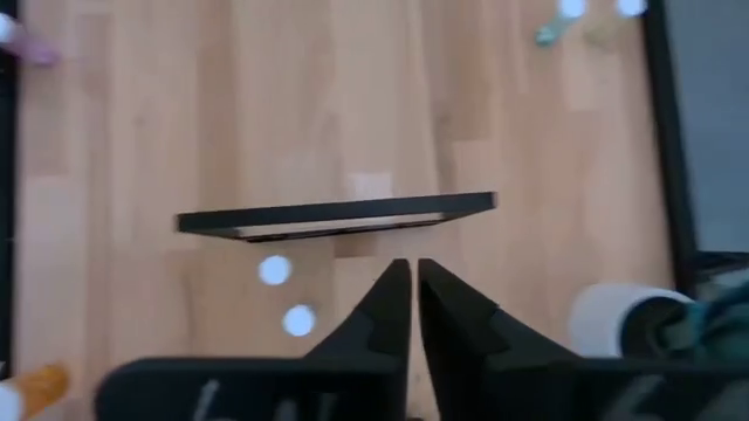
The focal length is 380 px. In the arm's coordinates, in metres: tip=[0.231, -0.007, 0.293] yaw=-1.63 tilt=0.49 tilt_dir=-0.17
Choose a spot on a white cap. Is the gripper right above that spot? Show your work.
White cap: at (300, 317)
Going straight down, the gripper lands at: (367, 260)
Gap right in the picture ≈ -0.063 m
Gap up in the picture ≈ -0.051 m
Picture right, in the arm's axes = (cos(yaw), sin(yaw)) = (cos(-1.63), sin(-1.63)) = (-0.059, -0.998)
Picture up, in the arm's axes = (-sin(yaw), cos(yaw)) = (0.998, -0.059)
Move = gap right × picture right + gap up × picture up = -0.063 × (-0.059, -0.998) + (-0.051) × (0.998, -0.059) = (-0.047, 0.066) m
Goal = tip + move = (0.231, -0.007) + (-0.047, 0.066) = (0.184, 0.059) m
Distance to move = √((-0.047)² + 0.066²) = 0.081 m
Lined up (within 0.02 m)? 0.081 ≥ 0.02, so no
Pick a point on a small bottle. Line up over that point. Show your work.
Small bottle: at (35, 390)
Going straight down, the gripper lands at: (367, 260)
Gap right in the picture ≈ -0.307 m
Gap up in the picture ≈ -0.118 m
Picture right, in the arm's axes = (cos(yaw), sin(yaw)) = (cos(-1.63), sin(-1.63)) = (-0.059, -0.998)
Picture up, in the arm's axes = (-sin(yaw), cos(yaw)) = (0.998, -0.059)
Move = gap right × picture right + gap up × picture up = -0.307 × (-0.059, -0.998) + (-0.118) × (0.998, -0.059) = (-0.100, 0.313) m
Goal = tip + move = (0.231, -0.007) + (-0.100, 0.313) = (0.131, 0.306) m
Distance to move = √((-0.100)² + 0.313²) = 0.329 m
Already lined up (within 0.02 m)? 0.329 ≥ 0.02, so no
